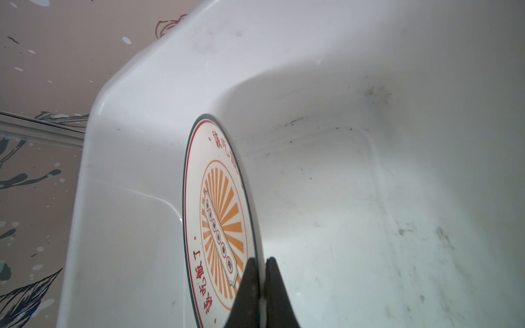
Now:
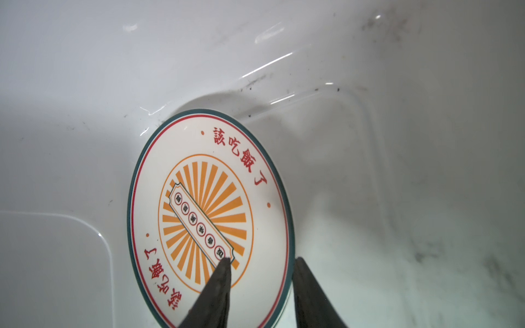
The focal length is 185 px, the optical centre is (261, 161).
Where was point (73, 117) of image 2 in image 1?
[173, 136]
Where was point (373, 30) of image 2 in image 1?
[372, 96]
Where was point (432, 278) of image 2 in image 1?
[409, 245]
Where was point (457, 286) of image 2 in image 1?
[423, 248]
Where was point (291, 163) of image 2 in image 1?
[319, 173]
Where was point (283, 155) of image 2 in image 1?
[314, 168]
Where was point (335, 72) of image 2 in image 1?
[349, 119]
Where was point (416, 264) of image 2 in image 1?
[399, 236]
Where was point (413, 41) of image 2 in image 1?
[394, 105]
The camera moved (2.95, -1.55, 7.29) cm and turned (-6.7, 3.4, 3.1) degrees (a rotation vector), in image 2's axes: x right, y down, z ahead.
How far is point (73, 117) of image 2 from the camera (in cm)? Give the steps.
Same point in image 1: (173, 136)
Lens distortion: small
Without the rotation = (173, 136) rotated by (6.7, -3.4, -3.1) degrees = (155, 118)
Disparity in x = 155 − 73 = 82 px
Pixels from centre = 155 − 261 = -106 px
Depth = (focal length × move right − pixels from centre × move ahead) ÷ disparity = (185 × 2.95 − (-106) × 7.29) ÷ 82 = (545.75 − (-772.74)) ÷ 82 = 1318.49 ÷ 82 = 16.1 cm
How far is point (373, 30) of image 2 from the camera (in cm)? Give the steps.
Same point in image 1: (372, 96)
Lens distortion: small, but non-square pixels can throw off triangulation
Depth ≈ 10.2 cm
